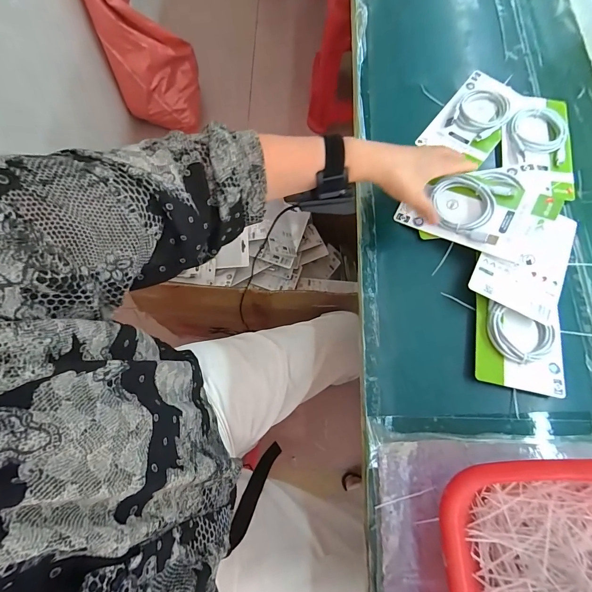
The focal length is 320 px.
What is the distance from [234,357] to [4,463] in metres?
0.41

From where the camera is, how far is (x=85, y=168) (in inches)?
9.06

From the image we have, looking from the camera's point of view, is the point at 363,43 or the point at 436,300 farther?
the point at 363,43

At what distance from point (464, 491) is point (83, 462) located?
301 millimetres

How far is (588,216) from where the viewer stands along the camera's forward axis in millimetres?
460

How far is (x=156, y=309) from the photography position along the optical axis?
30.66 inches

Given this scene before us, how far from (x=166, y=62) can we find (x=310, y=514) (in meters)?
1.51

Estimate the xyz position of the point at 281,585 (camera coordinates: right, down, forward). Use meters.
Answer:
(-0.021, 0.413, 0.461)

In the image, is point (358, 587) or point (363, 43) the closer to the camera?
point (358, 587)

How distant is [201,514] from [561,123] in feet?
2.31

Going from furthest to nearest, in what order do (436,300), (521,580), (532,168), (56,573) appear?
(532,168) → (436,300) → (521,580) → (56,573)

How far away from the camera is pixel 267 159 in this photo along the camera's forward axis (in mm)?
349

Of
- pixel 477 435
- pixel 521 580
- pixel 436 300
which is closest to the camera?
pixel 521 580

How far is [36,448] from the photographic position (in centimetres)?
16.1

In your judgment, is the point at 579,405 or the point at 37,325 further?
the point at 579,405

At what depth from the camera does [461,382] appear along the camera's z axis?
384mm

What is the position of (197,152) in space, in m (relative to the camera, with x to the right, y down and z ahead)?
(-0.094, -0.136, 0.308)

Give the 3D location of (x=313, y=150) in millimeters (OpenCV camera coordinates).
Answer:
(19, -159, 352)

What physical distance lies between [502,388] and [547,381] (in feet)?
0.16

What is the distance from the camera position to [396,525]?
0.33m

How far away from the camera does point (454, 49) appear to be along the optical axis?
0.55 metres

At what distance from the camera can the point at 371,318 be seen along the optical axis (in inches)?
16.00

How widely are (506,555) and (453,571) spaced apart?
0.06 metres
